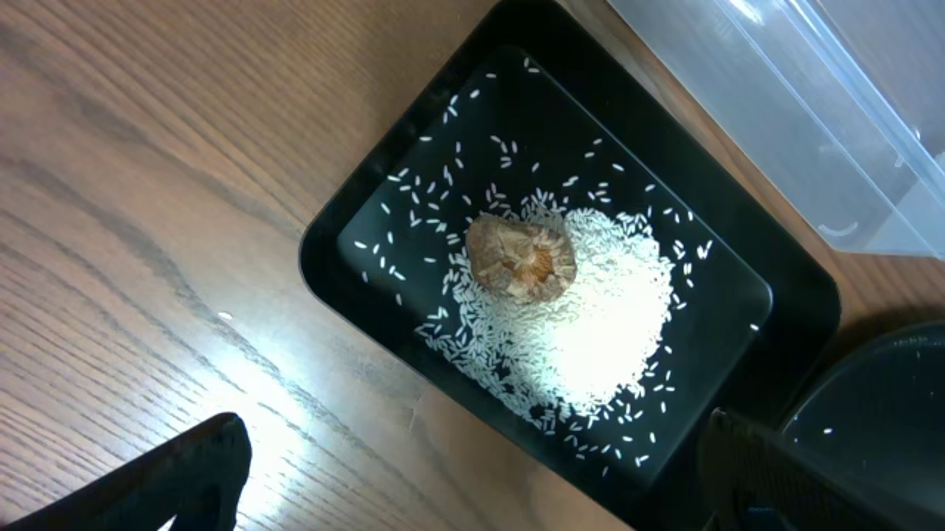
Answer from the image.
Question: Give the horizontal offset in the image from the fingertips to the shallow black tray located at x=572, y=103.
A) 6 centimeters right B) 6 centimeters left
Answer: A) 6 centimeters right

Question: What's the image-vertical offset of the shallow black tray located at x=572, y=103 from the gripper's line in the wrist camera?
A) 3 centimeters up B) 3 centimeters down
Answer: A) 3 centimeters up

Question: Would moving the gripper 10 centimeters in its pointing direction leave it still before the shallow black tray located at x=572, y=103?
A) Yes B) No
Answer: A) Yes

